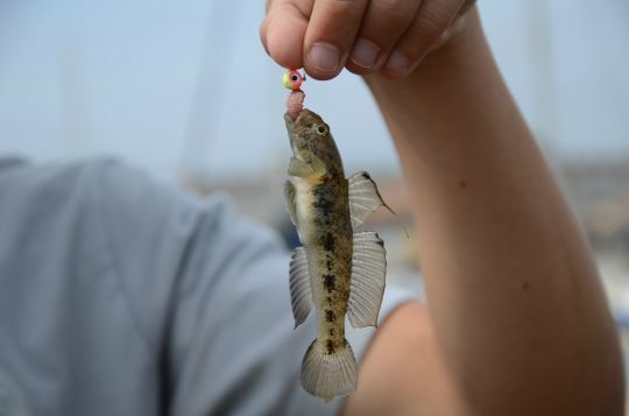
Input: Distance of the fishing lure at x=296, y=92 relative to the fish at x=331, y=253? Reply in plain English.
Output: About 52 millimetres.
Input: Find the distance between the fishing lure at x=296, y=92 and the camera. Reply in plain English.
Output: 289 millimetres or so.
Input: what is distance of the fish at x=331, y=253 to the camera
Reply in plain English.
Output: Approximately 287 millimetres.
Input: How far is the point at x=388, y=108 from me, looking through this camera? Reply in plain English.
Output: Roughly 339 millimetres.
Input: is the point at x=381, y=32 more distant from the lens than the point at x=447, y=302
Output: no
